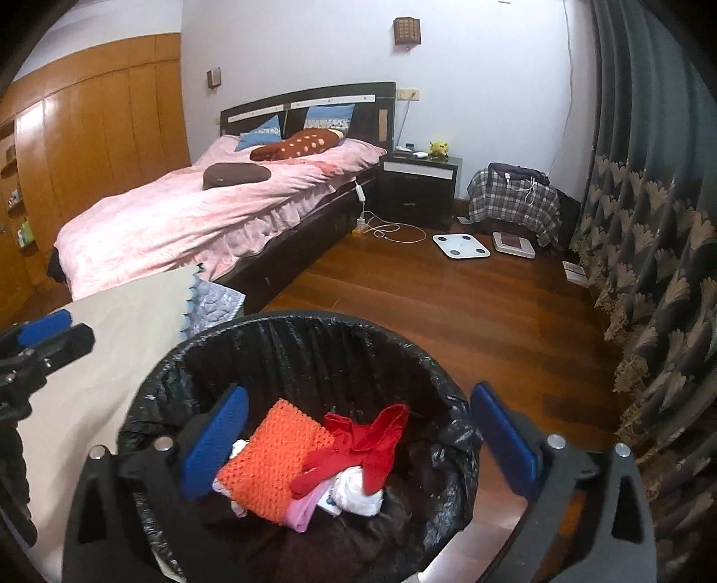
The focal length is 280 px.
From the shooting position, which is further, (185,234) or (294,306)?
(294,306)

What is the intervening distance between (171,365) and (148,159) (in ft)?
11.98

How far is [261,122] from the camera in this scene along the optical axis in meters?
2.11

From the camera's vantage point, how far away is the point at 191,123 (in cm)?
249.8

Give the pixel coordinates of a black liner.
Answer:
[170,359]

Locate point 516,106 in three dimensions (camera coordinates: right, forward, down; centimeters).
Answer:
(109.3, 129.6, -137.6)

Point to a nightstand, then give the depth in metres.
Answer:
[417,189], 1.652 metres

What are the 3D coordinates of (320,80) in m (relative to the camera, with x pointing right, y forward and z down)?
(-0.327, 1.743, -1.904)

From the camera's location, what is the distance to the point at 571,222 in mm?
1386

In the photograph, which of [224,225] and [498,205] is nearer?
[224,225]

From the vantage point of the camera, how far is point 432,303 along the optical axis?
3.899 ft

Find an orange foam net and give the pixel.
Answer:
[274, 458]

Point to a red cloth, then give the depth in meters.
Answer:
[359,442], 0.281 meters

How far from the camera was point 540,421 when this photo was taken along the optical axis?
2.289 feet

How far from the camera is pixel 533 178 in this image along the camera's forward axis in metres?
1.38

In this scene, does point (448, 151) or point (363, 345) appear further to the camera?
point (448, 151)

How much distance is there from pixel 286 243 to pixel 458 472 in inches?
45.04

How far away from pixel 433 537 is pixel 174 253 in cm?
90.8

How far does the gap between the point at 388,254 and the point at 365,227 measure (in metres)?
0.37

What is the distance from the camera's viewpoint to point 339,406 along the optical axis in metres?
0.36

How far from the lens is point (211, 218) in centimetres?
83.0
